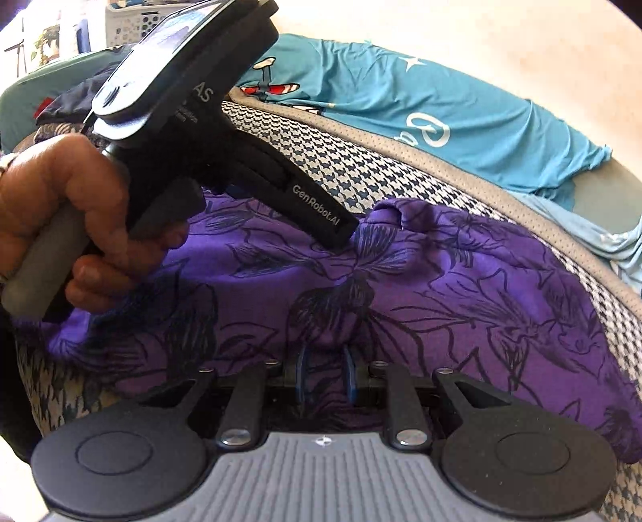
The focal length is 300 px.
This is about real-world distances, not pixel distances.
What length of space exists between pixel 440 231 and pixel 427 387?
6.48 inches

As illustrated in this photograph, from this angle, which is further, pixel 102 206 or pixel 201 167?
pixel 201 167

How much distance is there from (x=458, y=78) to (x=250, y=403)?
508 millimetres

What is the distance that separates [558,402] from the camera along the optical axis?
11.8cm

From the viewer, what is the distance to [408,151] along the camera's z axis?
41.1 centimetres

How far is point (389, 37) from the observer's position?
0.439 metres

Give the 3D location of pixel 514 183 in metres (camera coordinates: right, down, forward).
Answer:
(0.278, -0.137, 0.354)

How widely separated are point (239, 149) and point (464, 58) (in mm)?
515

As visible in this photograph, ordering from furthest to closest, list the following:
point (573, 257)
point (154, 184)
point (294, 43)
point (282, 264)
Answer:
point (294, 43)
point (573, 257)
point (282, 264)
point (154, 184)

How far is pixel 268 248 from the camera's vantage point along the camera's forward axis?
193 millimetres

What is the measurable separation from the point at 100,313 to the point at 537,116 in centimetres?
53.5

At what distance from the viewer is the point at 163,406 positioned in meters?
0.069

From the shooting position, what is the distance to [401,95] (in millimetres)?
407

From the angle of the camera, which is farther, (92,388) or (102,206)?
(92,388)

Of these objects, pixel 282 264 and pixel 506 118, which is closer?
pixel 282 264

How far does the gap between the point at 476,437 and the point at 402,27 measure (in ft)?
2.114

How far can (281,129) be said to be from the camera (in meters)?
0.440

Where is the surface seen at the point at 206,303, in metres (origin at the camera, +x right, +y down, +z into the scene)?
(-0.064, 0.014, 0.158)

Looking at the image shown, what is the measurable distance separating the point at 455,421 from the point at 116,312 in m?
0.174

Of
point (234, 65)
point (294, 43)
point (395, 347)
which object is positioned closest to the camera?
point (234, 65)

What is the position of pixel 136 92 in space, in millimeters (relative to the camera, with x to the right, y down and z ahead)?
(-67, -67, 77)

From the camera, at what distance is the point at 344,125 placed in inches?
17.96

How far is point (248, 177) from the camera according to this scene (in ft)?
0.416
